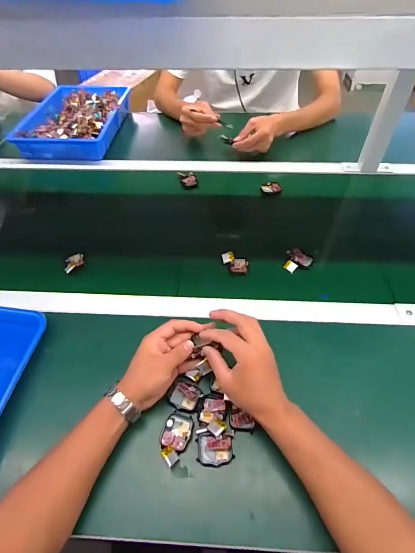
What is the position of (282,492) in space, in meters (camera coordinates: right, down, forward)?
(0.090, 0.259, 0.388)

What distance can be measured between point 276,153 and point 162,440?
2.765ft

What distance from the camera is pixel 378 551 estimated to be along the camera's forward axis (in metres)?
0.31

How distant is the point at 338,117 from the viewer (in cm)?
95.1

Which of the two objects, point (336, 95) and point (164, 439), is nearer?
point (164, 439)

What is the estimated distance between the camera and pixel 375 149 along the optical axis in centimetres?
74.8

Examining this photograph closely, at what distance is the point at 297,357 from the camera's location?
0.66m

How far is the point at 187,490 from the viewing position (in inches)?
15.63

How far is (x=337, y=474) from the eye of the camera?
344 millimetres

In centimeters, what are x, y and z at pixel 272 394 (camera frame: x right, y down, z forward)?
(7.8, 14.1, 38.9)

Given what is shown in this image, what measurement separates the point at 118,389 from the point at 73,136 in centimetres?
70.8

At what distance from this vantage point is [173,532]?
1.223 ft

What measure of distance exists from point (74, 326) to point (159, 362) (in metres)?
0.19

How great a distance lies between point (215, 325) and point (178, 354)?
0.07 meters

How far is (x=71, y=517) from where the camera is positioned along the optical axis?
0.36 metres

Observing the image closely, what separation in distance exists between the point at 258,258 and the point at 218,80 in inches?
29.42

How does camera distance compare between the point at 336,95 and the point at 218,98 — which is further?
the point at 218,98

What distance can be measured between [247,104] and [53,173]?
70.6 cm

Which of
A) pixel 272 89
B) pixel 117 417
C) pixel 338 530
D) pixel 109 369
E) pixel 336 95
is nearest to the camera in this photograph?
pixel 338 530

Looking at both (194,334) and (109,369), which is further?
(109,369)

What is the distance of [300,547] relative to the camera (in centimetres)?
35.3

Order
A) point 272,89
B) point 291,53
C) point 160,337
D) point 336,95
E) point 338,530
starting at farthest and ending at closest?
point 272,89 > point 336,95 > point 160,337 > point 338,530 > point 291,53

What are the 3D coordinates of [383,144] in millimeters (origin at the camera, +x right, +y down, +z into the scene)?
(401, -300, 737)
